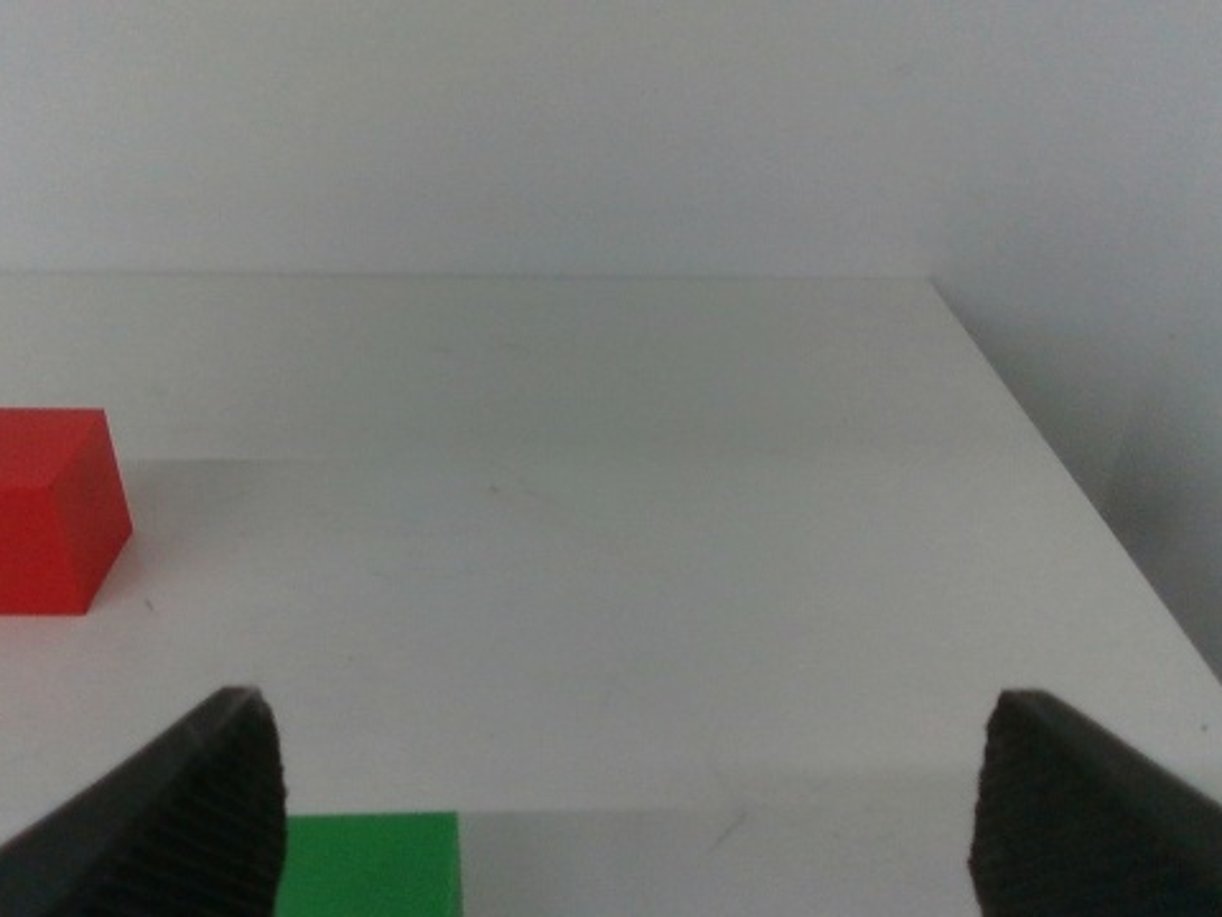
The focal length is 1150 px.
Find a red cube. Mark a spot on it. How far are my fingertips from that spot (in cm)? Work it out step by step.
Where the fingertips would meet: pixel (629, 775), depth ≈ 11.9 cm
Red cube: pixel (6, 510), depth ≈ 36.0 cm
Forward = object depth - fingertip depth = 36.0 - 11.9 = 24.1 cm
Right of the fingertips ≈ -17.9 cm
Down from the fingertips ≈ -1.8 cm
Distance = √(forward² + right² + down²) = √(24.1² + (-17.9)² + (-1.8)²) = 30.1 cm
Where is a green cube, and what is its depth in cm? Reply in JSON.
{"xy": [367, 862], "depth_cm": 23.0}
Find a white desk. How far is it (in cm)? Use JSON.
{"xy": [602, 510], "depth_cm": 43.4}
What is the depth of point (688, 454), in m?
0.471
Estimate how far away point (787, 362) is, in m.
0.547
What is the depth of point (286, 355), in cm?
55.1
